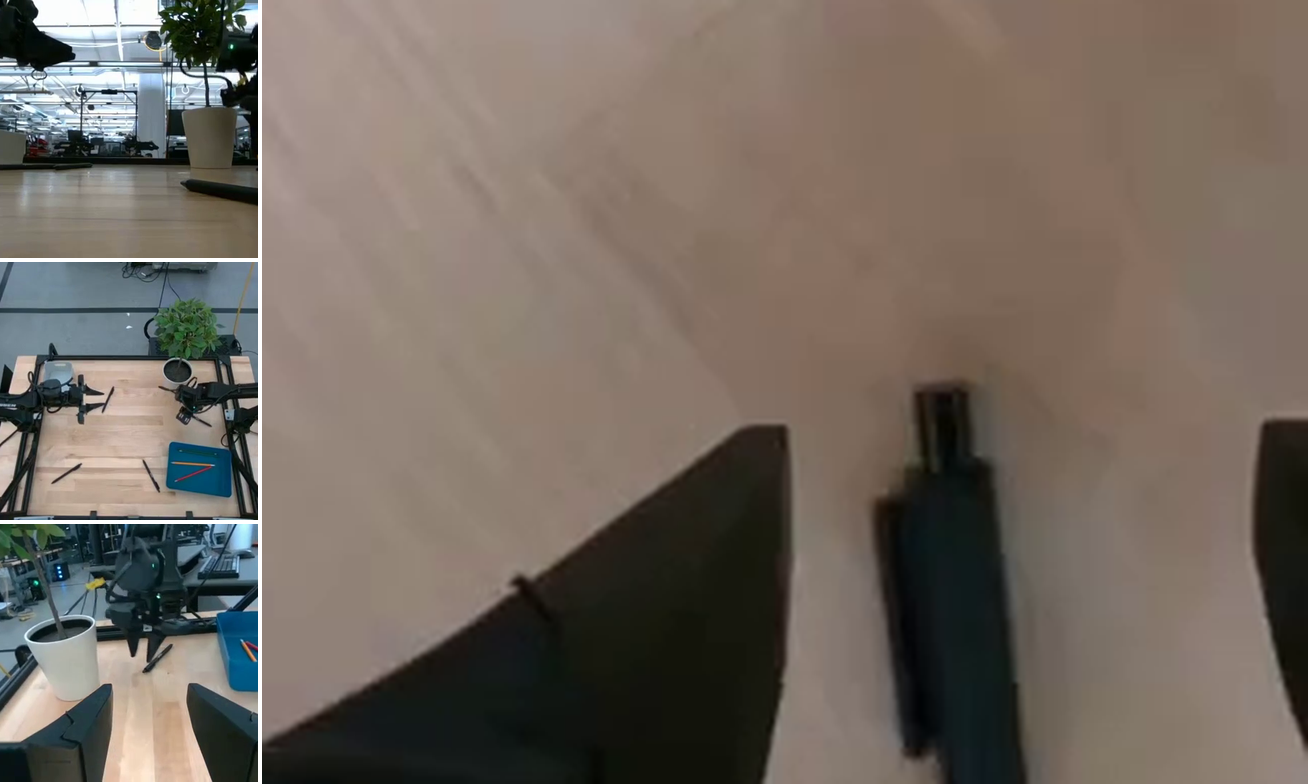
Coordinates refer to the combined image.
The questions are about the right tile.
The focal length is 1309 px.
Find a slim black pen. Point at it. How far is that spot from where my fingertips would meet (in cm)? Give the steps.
Where the fingertips would meet: pixel (1021, 476), depth ≈ 10.9 cm
Slim black pen: pixel (970, 692), depth ≈ 14.1 cm
Ahead = object depth - fingertip depth = 14.1 - 10.9 = 3.2 cm
Right of the fingertips ≈ -0.2 cm
Down from the fingertips ≈ 2.9 cm
Total distance = sqrt(ahead^2 + right^2 + down^2) = sqrt(3.2^2 + (-0.2)^2 + 2.9^2) = 4.3 cm
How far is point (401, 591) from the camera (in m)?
0.14
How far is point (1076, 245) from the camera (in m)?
0.14
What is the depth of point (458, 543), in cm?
14.1
